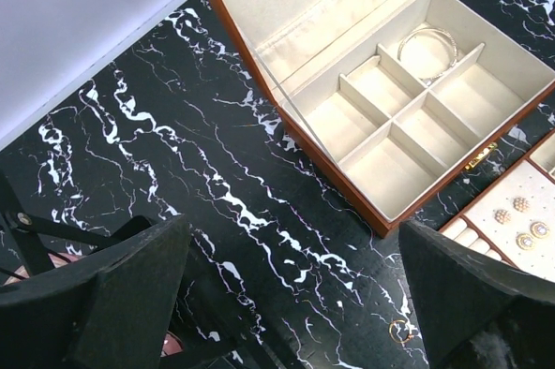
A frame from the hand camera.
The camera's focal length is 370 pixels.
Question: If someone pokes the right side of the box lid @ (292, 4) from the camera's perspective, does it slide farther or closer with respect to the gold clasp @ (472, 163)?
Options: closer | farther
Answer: farther

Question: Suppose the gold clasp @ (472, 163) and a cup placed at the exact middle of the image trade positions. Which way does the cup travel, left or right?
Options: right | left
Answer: right

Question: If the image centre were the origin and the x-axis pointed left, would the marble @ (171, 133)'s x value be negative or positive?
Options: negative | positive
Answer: positive

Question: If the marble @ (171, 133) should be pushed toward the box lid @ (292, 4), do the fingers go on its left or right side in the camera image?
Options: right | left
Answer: left

